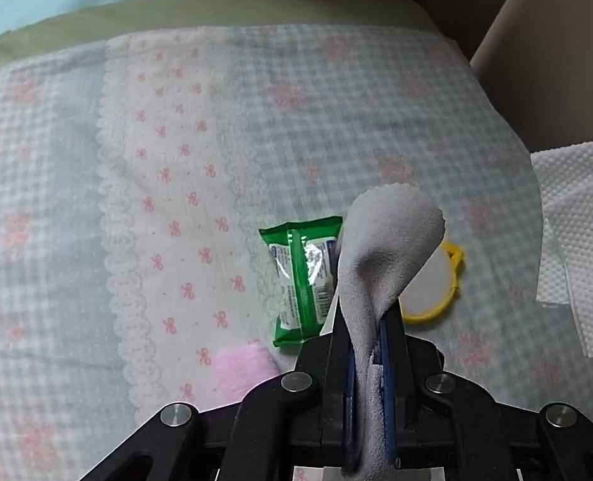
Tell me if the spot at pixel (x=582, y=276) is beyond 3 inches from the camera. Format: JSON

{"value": true}

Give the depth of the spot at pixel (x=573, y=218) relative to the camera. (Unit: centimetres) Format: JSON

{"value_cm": 17.2}

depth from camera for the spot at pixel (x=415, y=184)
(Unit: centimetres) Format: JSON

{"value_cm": 42.6}

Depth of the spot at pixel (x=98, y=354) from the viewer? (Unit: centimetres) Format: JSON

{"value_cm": 32.0}

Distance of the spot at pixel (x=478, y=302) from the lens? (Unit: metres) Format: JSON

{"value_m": 0.375}

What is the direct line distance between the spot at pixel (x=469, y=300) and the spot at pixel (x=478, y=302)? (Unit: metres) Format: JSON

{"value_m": 0.012}

